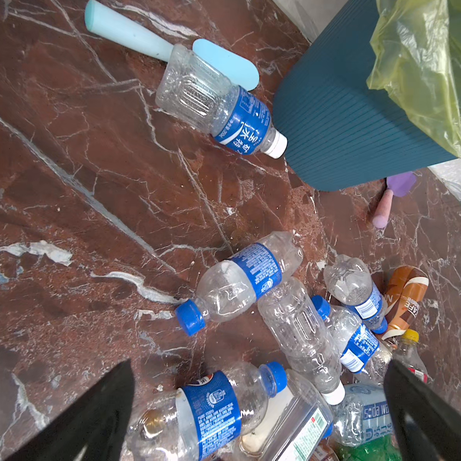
Sweeping the white cap at (335,396) closer to the blue-labelled bottle at (197,95): fingers go on which side of the white cap at (335,396), right or left, in the camera view?
A: right B: left
A
An instruction says 'move ___ from the blue-labelled bottle at (197,95) to reach the white cap at (335,396)' in the camera's view. Which word would make it wrong, left or right?
A: right B: left
B
